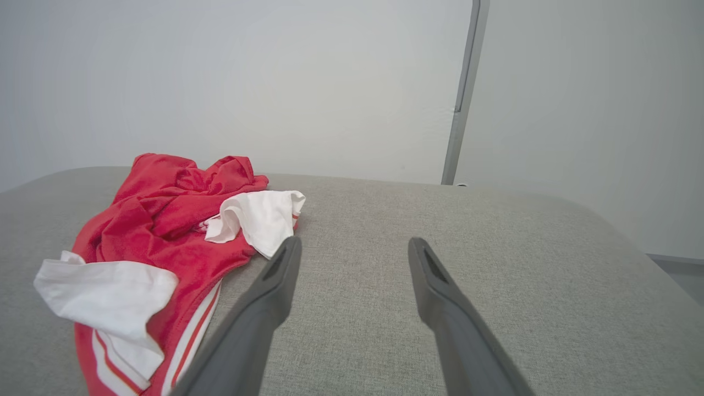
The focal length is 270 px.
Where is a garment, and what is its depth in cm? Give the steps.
Pixel: (262, 212)
Opposite edges: (220, 206), (294, 228)
Size in pixels = sqrt((294 - 220)**2 + (228 - 206)**2) = 77 px
Actual size ~ 7.5 cm
Distance = focal length * actual size / size in pixels = 270 * 7.5 / 77 = 26.3 cm
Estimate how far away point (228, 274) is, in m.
0.260
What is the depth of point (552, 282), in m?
0.265
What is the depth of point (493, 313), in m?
0.231
